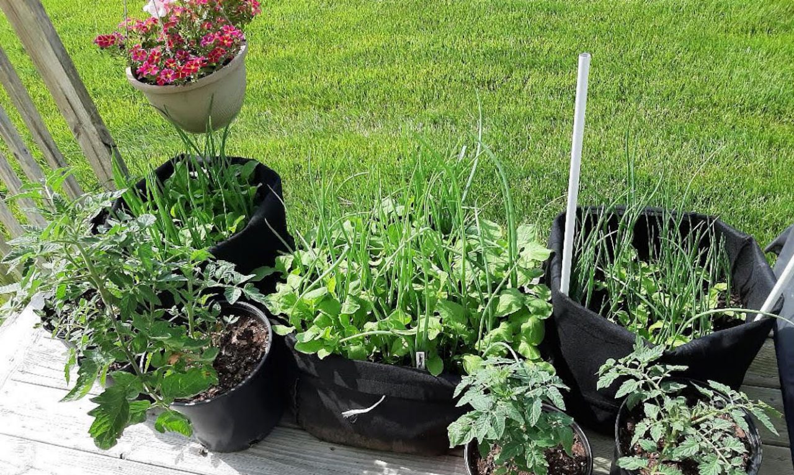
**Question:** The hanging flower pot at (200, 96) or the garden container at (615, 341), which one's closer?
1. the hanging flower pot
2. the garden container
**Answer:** 2

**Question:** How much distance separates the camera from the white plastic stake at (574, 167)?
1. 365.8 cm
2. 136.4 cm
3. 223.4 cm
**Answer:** 2

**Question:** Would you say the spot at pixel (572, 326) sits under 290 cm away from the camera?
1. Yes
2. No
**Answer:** 1

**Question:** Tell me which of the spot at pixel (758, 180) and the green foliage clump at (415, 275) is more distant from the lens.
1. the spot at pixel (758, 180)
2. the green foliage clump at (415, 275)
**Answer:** 1

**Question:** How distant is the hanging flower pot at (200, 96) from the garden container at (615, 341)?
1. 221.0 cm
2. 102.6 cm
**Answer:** 2

